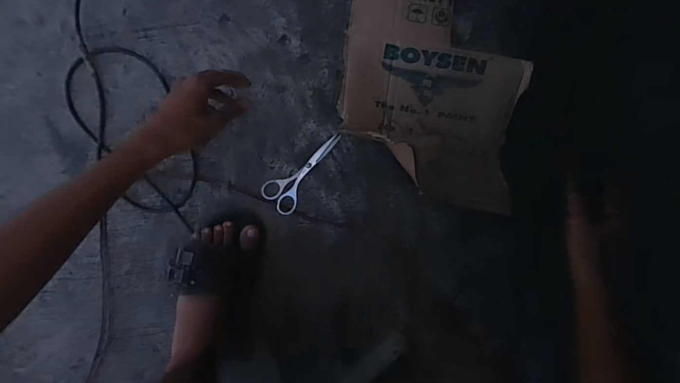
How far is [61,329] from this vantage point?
61.9 centimetres

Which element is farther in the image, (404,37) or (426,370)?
(426,370)

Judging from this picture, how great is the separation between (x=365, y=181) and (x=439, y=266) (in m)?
0.193

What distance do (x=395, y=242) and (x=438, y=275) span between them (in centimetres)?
10.2

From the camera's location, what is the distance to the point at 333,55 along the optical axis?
0.593 metres

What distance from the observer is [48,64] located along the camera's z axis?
0.582 metres

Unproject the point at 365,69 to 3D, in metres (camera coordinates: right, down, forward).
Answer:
(0.039, -0.189, 0.593)

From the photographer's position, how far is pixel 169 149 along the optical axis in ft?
1.356

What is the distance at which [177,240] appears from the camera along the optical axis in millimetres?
598

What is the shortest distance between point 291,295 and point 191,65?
0.393m

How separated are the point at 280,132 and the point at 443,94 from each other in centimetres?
26.6

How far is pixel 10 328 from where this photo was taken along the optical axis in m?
0.618

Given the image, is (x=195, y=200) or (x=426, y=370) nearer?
(x=195, y=200)

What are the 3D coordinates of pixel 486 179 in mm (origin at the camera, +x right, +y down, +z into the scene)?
(239, -20, 620)

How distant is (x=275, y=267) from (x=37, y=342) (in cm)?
40.7

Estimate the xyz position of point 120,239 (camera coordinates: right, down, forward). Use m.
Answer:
(-0.347, 0.075, 0.603)

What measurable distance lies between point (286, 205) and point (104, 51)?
0.355 m

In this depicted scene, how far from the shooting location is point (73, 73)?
583 mm

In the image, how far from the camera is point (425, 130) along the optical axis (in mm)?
620

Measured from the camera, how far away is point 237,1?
57.1cm
